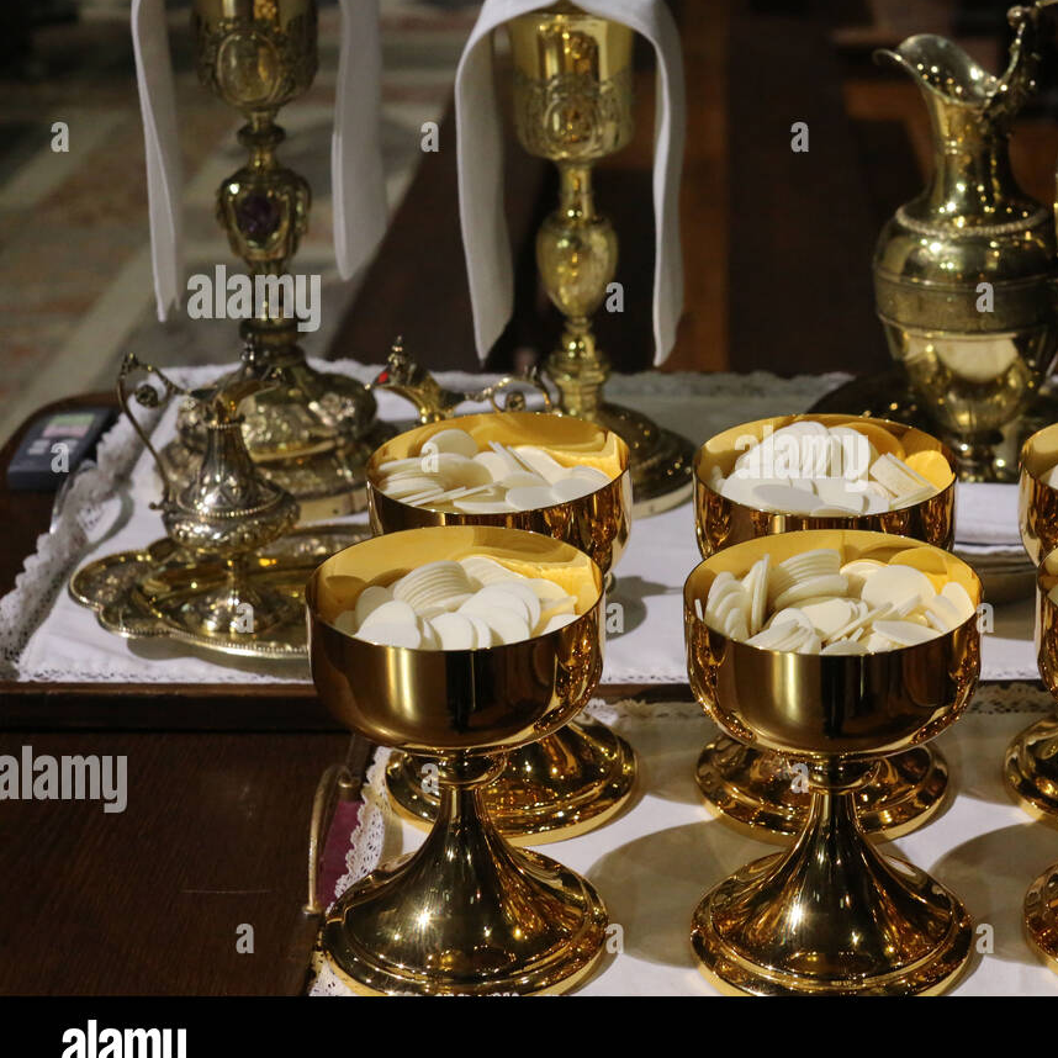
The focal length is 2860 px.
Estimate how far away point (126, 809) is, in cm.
125.5
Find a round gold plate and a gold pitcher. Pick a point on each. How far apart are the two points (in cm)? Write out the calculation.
Round gold plate: at (186, 578), depth ≈ 141.6 cm
Gold pitcher: at (979, 248), depth ≈ 143.4 cm
Offset across the image ≈ 42.8 cm
Depth offset = 143.4 - 141.6 = 1.8 cm
Straight-line distance = sqrt(offset across the image^2 + depth offset^2) = sqrt(42.8^2 + 1.8^2) = 42.8 cm
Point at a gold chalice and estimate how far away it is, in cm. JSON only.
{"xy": [268, 237], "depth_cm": 153.2}
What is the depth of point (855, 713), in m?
1.08
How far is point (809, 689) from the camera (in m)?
1.07
